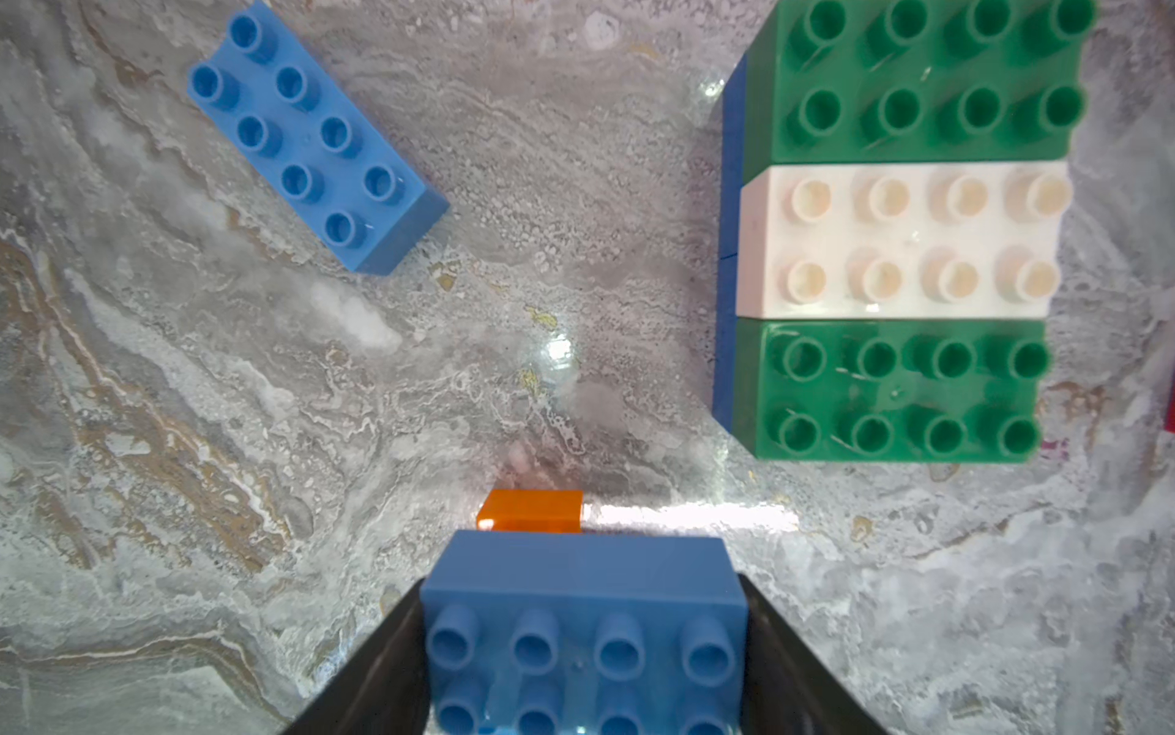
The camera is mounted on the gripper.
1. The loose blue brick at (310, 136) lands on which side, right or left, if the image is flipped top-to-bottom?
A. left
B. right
A.
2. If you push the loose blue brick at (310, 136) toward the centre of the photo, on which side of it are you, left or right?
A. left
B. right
A.
